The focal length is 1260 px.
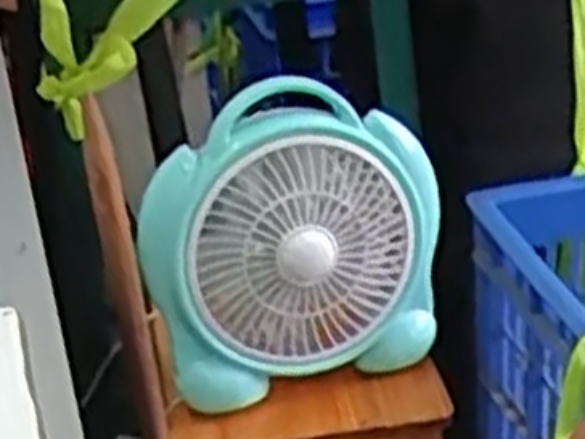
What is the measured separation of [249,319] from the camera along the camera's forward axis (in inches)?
38.63

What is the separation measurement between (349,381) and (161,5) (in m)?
0.338

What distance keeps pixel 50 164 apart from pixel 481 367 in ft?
1.553

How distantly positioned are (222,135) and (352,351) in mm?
211

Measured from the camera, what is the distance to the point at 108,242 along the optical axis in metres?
0.920

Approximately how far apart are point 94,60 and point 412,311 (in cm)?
32.8

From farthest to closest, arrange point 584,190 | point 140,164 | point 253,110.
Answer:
point 140,164 > point 584,190 > point 253,110

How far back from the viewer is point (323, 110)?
38.26 inches

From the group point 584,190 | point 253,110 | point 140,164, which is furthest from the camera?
point 140,164

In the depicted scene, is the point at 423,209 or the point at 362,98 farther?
the point at 362,98

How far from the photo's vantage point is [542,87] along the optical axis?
1.262 meters

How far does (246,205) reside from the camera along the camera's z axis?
3.157ft

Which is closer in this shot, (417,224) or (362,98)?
(417,224)

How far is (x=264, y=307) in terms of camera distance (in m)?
0.982

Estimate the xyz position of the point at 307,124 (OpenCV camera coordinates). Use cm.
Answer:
(1.2, -7.3, 96.3)

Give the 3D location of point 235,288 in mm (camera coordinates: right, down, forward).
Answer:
(-43, 53, 970)

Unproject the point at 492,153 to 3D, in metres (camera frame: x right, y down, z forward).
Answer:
(0.200, -0.066, 1.251)

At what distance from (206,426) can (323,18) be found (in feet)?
2.562

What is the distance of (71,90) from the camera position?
1.043 metres

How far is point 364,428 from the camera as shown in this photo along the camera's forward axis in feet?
3.233

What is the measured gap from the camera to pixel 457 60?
1212mm
